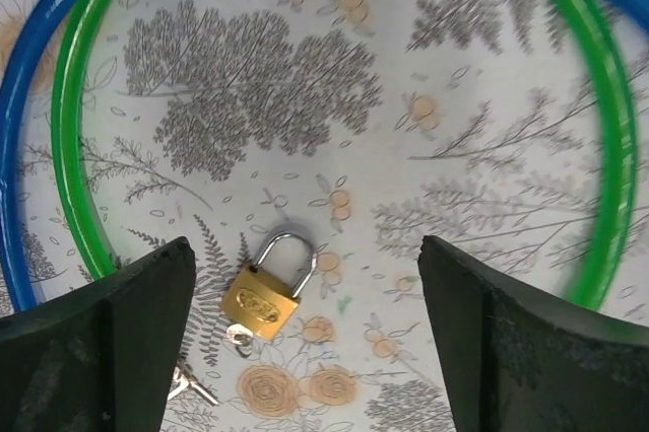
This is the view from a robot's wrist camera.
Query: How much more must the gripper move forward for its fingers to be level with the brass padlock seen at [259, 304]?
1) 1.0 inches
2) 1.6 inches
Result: 1
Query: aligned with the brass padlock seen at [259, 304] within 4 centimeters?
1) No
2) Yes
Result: 1
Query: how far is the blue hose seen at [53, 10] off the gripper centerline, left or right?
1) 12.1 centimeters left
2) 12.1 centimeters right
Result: 1
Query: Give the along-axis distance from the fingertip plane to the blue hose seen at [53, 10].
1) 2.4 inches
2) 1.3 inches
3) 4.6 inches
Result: 3
